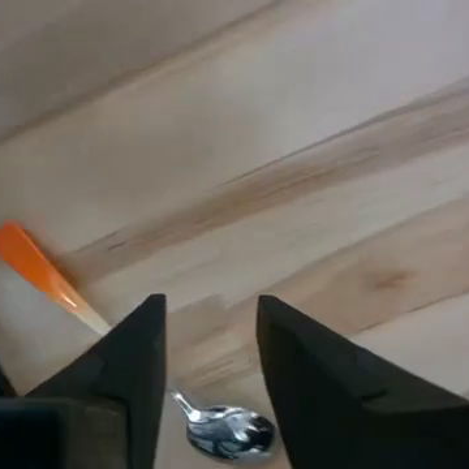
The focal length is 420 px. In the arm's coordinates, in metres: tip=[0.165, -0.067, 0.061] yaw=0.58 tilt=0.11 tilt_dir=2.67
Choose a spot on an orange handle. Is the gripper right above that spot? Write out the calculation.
Orange handle: pixel (18, 252)
Going straight down, the gripper lands at: (208, 239)
Offset right in the picture ~ -0.083 m
Offset up in the picture ~ -0.006 m
Picture right, in the arm's axes = (cos(yaw), sin(yaw)) = (cos(0.58), sin(0.58)) = (0.836, 0.548)
Picture up, in the arm's axes = (-sin(yaw), cos(yaw)) = (-0.548, 0.836)
Move = offset right * picture right + offset up * picture up = -0.083 * (0.836, 0.548) + (-0.006) * (-0.548, 0.836) = (-0.066, -0.051) m
New position = tip + move = (0.165, -0.067) + (-0.066, -0.051) = (0.099, -0.118) m
Distance to move = sqrt((-0.066)**2 + (-0.051)**2) = 0.083 m
Lined up (within 0.02 m)? 0.083 >= 0.02, so no
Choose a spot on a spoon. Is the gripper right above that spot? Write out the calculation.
Spoon: pixel (229, 431)
Going straight down, the gripper lands at: (208, 239)
Offset right in the picture ~ 0.012 m
Offset up in the picture ~ -0.094 m
Picture right, in the arm's axes = (cos(yaw), sin(yaw)) = (cos(0.58), sin(0.58)) = (0.836, 0.548)
Picture up, in the arm's axes = (-sin(yaw), cos(yaw)) = (-0.548, 0.836)
Move = offset right * picture right + offset up * picture up = 0.012 * (0.836, 0.548) + (-0.094) * (-0.548, 0.836) = (0.062, -0.072) m
New position = tip + move = (0.165, -0.067) + (0.062, -0.072) = (0.227, -0.139) m
Distance to move = sqrt(0.062**2 + (-0.072)**2) = 0.095 m
Lined up (within 0.02 m)? 0.095 >= 0.02, so no
